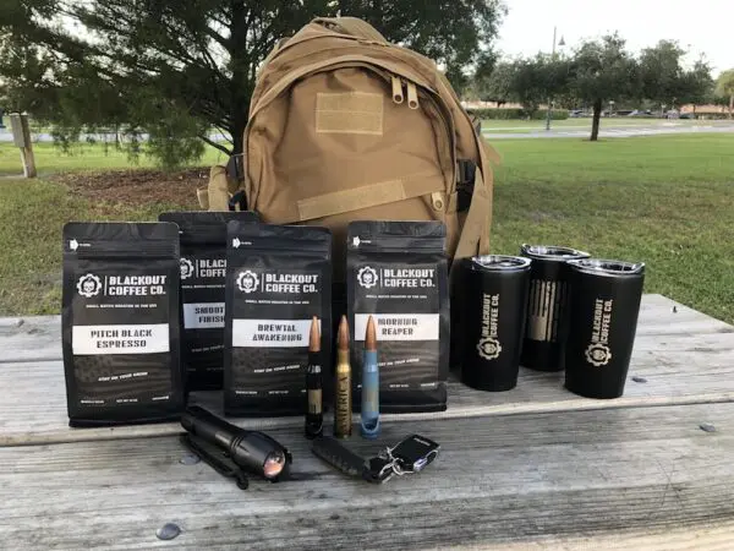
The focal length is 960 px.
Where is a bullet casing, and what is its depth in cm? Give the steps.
Location: (343, 397)
Endpoints: (343, 437), (344, 350)
Apparent size = sqrt((344 - 343)^2 + (437 - 350)^2) = 87 px
Real size ≈ 9.8 cm
Distance = focal length * real size / apparent size = 960 * 9.8 / 87 = 108.1 cm
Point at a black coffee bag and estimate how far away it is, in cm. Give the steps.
Location: (121, 323)
Endpoints: (119, 223), (124, 421)
Apparent size = sqrt((124 - 119)^2 + (421 - 223)^2) = 198 px
Real size ≈ 22.7 cm
Distance = focal length * real size / apparent size = 960 * 22.7 / 198 = 110.1 cm
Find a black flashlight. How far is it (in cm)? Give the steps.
Location: (237, 443)
Endpoints: (181, 416), (289, 469)
Apparent size = sqrt((289 - 181)^2 + (469 - 416)^2) = 120 px
Real size ≈ 12.8 cm
Distance = focal length * real size / apparent size = 960 * 12.8 / 120 = 102.4 cm
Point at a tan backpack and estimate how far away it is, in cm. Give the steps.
Location: (359, 140)
Endpoints: (251, 105), (491, 184)
Apparent size = sqrt((491 - 251)^2 + (184 - 105)^2) = 253 px
Real size ≈ 33.1 cm
Distance = focal length * real size / apparent size = 960 * 33.1 / 253 = 125.6 cm
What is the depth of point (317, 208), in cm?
126.0
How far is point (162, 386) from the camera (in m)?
1.115
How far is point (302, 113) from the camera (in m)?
1.247
